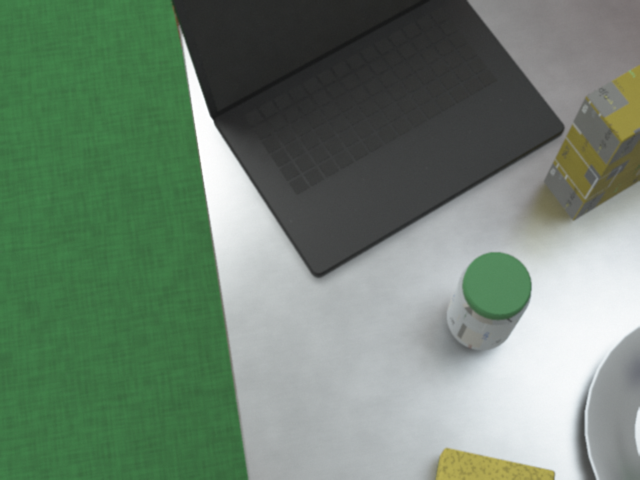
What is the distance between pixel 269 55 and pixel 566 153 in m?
0.331

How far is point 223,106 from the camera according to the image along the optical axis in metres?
1.178

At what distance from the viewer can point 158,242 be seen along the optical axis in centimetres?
197.6

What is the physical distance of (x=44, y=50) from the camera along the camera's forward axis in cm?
211.5

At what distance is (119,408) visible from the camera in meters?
1.868

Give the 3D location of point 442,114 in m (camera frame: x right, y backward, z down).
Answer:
(0.135, -1.188, -0.139)

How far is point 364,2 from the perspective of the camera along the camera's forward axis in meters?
1.179

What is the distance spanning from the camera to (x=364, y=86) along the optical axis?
120.0cm

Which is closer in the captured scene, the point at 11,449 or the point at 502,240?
the point at 502,240

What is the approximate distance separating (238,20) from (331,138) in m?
0.169

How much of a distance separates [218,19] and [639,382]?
560 mm

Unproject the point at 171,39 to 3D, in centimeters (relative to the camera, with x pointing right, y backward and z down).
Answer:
(-29.3, -212.5, -39.6)

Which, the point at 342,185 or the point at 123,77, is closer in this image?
the point at 342,185

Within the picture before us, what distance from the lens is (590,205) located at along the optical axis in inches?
44.74

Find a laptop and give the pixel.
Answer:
(360,110)

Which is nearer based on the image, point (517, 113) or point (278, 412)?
point (278, 412)

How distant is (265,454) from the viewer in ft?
3.507

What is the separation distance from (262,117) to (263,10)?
5.13 inches
